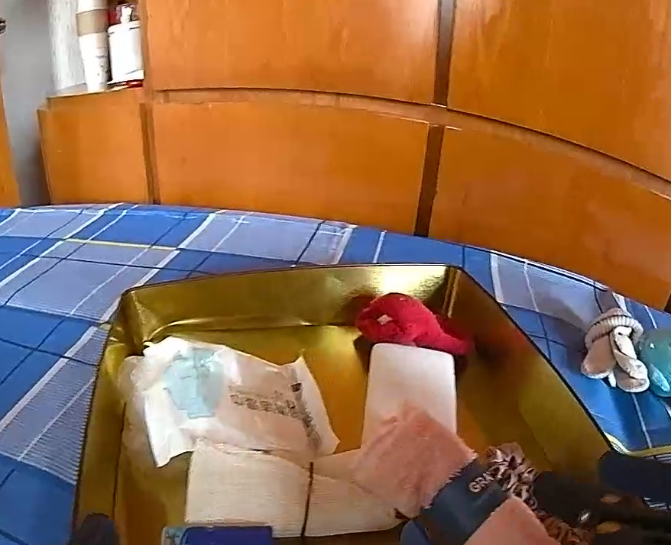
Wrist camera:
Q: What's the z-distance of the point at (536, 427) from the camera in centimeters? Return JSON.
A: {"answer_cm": 28.5}
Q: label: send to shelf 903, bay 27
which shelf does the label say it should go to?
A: shelf 903
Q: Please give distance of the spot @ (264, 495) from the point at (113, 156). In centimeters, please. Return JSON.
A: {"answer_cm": 62.5}
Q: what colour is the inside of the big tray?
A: gold
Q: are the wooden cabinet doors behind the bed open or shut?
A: they're shut
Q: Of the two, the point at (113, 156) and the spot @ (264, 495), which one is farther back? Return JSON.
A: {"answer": "point at (113, 156)"}
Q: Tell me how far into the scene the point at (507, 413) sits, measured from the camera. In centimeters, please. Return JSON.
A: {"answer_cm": 30.8}
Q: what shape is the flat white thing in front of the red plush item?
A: rectangular
